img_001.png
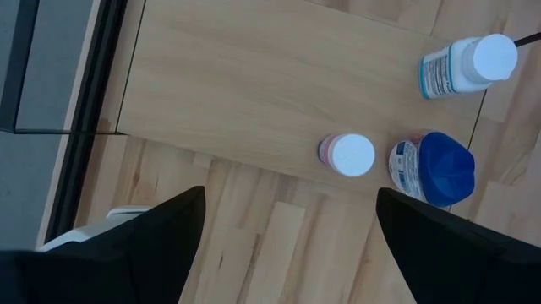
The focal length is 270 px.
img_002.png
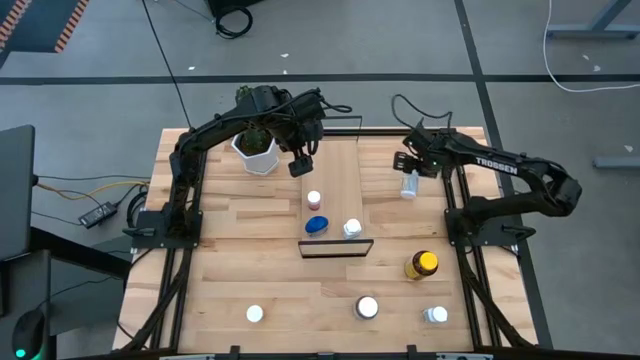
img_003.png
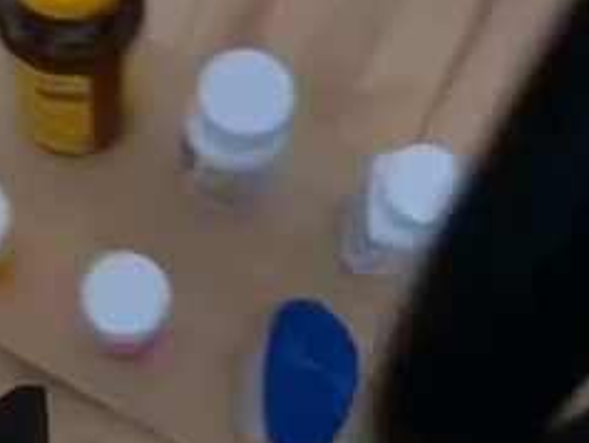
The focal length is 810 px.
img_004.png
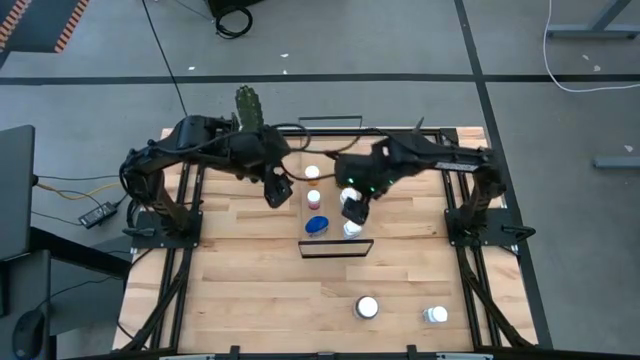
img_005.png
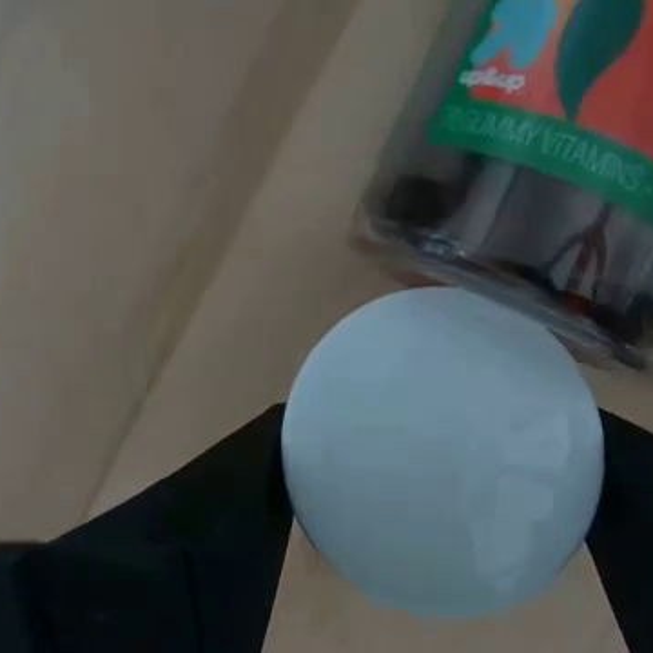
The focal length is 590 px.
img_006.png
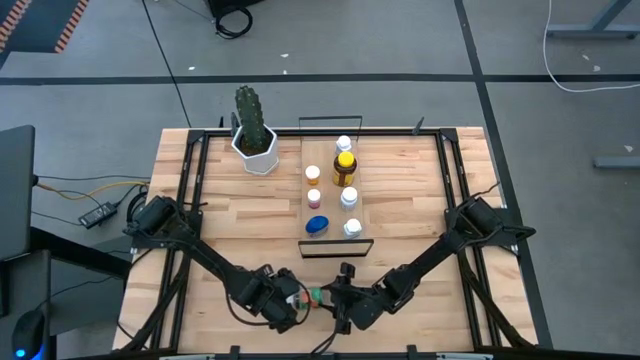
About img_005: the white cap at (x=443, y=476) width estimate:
1.9 in
